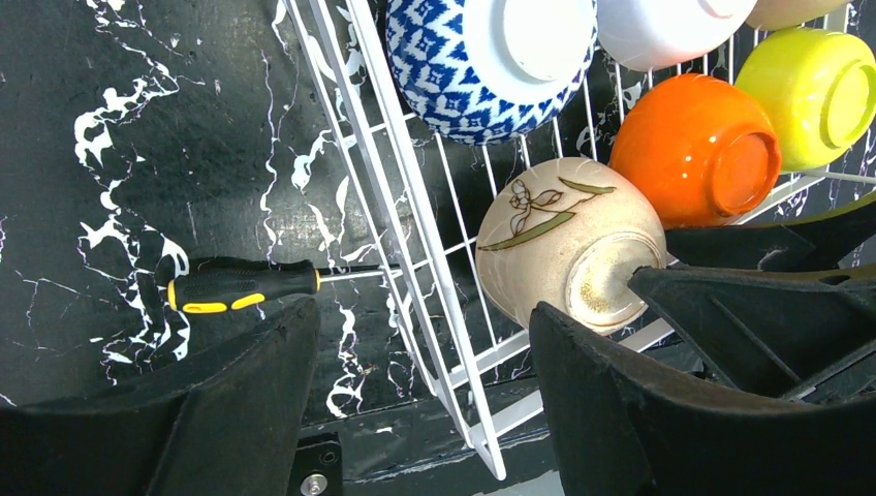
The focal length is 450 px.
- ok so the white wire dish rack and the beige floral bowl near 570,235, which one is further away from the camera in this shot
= white wire dish rack
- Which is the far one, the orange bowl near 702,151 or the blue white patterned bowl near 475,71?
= orange bowl
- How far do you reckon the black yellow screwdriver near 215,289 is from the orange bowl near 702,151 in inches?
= 11.7
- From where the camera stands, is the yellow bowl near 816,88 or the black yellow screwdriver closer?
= black yellow screwdriver
